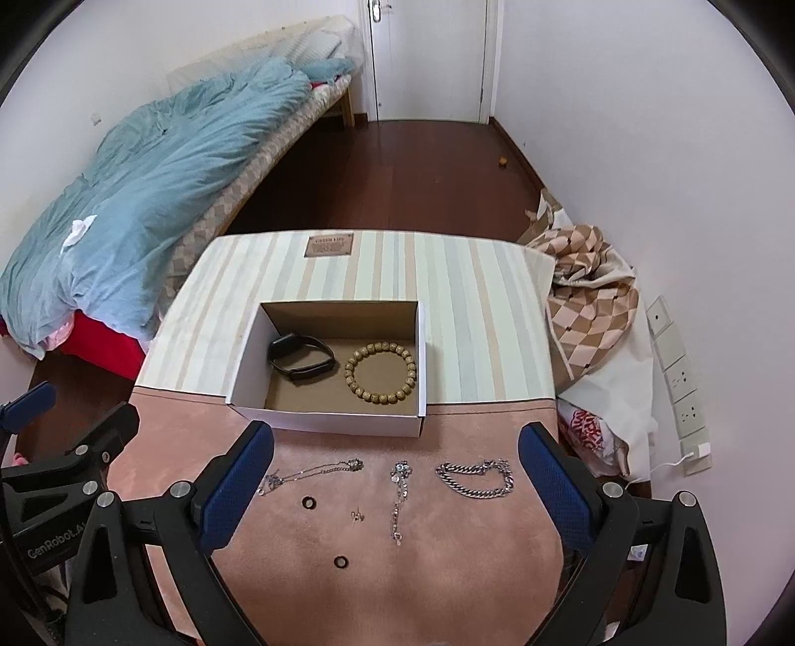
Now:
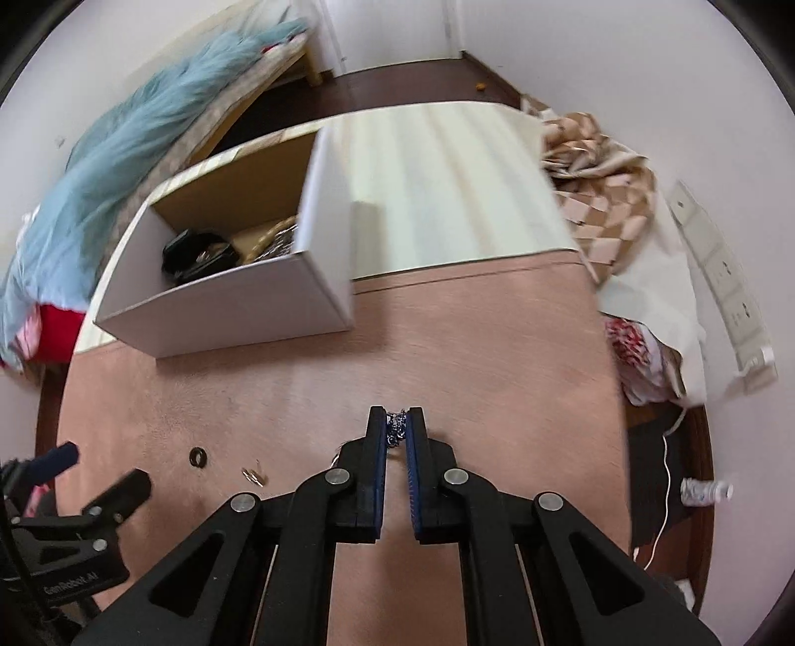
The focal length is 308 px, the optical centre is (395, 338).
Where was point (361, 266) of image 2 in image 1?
hidden
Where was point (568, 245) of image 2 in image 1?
[549, 395]
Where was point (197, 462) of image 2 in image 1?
[307, 506]
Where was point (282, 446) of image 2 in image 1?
[375, 500]
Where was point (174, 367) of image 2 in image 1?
[280, 437]
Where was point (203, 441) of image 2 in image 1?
[313, 493]
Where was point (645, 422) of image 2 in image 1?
hidden
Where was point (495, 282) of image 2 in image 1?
[502, 418]
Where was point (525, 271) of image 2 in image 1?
[520, 411]
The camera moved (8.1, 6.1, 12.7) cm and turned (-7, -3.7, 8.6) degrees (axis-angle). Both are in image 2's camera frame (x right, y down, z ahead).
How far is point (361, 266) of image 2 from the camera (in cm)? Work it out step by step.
In image 1: hidden, so can't triangulate
Estimated depth: about 19.6 cm
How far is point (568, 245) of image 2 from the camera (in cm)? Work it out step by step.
In image 1: (549, 395)
Lens distortion: too large to triangulate
Estimated depth: about 17.8 cm
